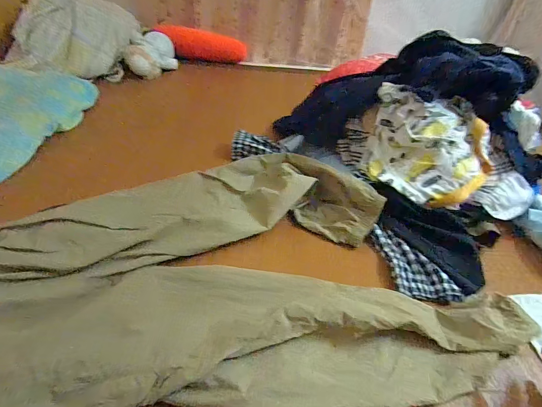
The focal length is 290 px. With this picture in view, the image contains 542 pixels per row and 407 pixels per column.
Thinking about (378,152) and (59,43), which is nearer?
(378,152)

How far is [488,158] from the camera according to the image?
1.909 ft

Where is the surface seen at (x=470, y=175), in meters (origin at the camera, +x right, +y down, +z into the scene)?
(0.376, -0.053, 0.550)

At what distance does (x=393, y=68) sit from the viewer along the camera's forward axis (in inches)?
23.20

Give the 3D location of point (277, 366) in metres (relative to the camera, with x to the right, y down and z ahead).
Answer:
(0.008, 0.202, 0.360)

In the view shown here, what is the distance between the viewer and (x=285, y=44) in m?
1.329

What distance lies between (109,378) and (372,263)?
425 millimetres

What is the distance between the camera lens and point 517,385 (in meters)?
0.394

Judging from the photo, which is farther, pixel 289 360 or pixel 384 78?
pixel 384 78

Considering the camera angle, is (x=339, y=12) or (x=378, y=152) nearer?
(x=378, y=152)

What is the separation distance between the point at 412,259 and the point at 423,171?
0.172 meters

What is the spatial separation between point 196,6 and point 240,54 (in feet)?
0.816

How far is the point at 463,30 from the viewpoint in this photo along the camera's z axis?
1349 millimetres

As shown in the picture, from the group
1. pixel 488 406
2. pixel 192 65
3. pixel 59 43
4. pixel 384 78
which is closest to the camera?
pixel 488 406

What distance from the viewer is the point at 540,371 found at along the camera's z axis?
40.3cm

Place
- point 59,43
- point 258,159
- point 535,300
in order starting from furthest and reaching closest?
point 59,43
point 258,159
point 535,300

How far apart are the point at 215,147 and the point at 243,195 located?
630 millimetres

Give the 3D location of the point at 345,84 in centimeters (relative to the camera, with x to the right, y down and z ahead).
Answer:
(16.6, -26.5, 64.9)

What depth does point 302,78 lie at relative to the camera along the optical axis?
117.8 cm

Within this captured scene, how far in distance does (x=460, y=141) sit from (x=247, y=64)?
0.942 m

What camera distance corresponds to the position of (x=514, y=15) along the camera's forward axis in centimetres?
120.4

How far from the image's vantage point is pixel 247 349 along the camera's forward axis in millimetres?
360

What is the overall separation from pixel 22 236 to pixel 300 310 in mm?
472
